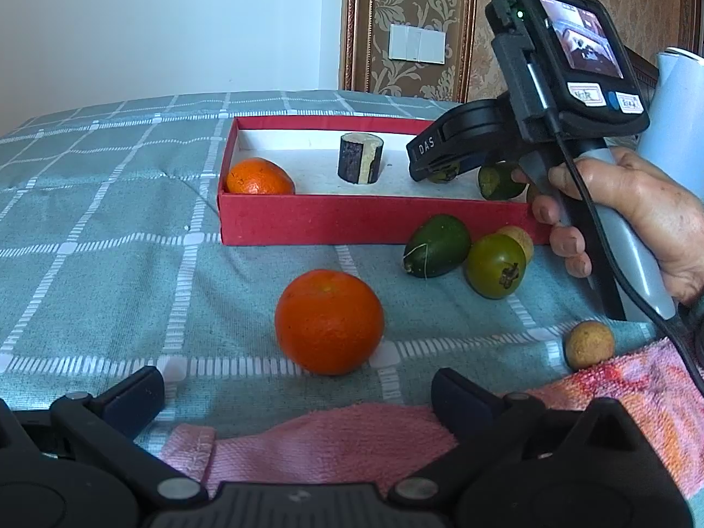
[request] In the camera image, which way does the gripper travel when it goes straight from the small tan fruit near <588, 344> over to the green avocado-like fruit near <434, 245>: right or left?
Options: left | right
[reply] left
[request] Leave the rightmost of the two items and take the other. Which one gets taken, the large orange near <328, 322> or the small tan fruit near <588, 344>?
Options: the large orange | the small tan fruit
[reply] the large orange
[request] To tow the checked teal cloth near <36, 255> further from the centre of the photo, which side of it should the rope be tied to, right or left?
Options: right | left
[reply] left
